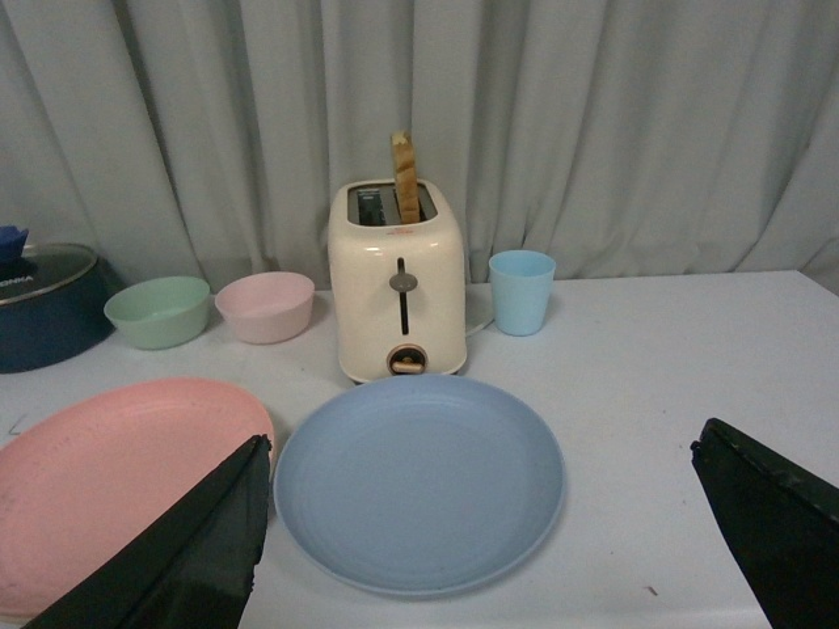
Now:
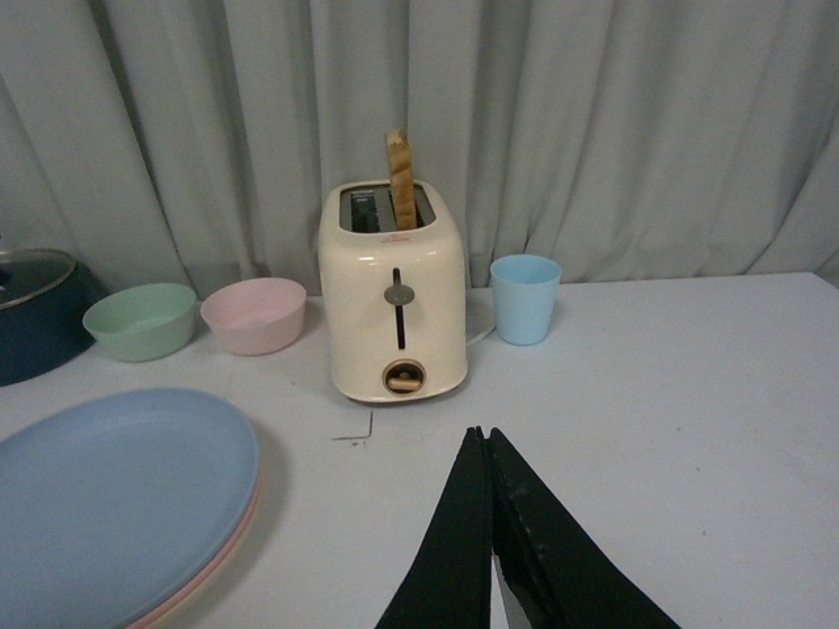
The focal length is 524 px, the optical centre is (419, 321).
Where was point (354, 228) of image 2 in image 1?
[361, 222]
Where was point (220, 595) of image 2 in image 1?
hidden
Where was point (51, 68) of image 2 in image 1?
[80, 73]
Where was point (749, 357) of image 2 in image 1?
[733, 347]
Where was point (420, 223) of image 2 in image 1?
[422, 218]
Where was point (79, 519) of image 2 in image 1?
[107, 487]
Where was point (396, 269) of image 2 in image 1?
[400, 258]
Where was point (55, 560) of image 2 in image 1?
[87, 521]
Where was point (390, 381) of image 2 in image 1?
[393, 365]
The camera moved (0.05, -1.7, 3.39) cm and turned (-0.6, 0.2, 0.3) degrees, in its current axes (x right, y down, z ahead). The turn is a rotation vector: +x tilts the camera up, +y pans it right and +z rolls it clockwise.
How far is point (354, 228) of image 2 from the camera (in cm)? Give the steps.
Same point in image 1: (361, 222)
Lens distortion: small
Corrected for the turn = (361, 222) rotated by (0.6, -0.2, -0.3) degrees = (358, 217)
Disparity in y = 217 - 228 = -11 px
Pixels from centre = 217 - 321 = -104 px
Depth = (focal length * move down - pixels from centre * move ahead) / disparity = (524 * (-1.7) - (-104) * 3.39) / (-11) = (-890.8 - (-352.56)) / (-11) = -538.24 / (-11) = 48.9 cm
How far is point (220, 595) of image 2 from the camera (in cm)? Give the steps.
Same point in image 1: hidden, so can't triangulate
Depth by eye ≈ 33.6 cm
